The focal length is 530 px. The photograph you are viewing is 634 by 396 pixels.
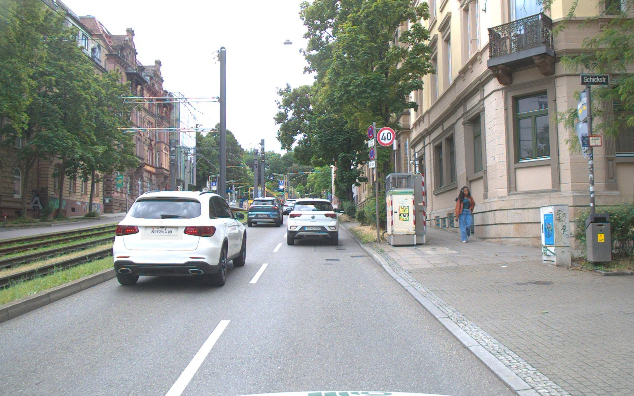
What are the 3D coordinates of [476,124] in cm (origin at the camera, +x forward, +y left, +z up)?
(1855, -538, 234)

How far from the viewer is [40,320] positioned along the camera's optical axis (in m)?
6.79

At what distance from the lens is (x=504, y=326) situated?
631 cm

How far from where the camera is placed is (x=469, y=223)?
16311 mm

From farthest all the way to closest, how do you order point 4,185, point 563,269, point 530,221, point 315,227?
point 4,185 → point 315,227 → point 530,221 → point 563,269

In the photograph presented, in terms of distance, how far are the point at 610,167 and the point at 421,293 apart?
845 centimetres

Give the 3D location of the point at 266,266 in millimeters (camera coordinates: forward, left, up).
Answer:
(12741, 1335, -1632)

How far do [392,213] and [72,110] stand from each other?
95.1 feet

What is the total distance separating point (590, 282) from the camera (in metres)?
9.04

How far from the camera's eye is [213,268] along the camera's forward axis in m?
8.51

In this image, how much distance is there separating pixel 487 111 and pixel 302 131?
22697 mm

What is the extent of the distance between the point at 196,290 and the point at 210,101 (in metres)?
20.7

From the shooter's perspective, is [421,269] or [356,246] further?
[356,246]

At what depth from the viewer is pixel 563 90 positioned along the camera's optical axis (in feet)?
47.4

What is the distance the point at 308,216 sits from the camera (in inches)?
684

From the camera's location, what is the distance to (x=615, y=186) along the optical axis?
14.1 metres

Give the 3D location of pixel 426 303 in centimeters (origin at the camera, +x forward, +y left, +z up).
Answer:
(794, -156, -154)

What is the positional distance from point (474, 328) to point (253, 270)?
663 cm

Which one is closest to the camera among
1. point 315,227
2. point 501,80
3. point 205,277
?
point 205,277

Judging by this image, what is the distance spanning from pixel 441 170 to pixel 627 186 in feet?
32.6

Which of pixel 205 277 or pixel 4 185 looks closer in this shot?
pixel 205 277

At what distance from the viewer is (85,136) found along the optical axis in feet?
121

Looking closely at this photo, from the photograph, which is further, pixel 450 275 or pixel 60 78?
pixel 60 78
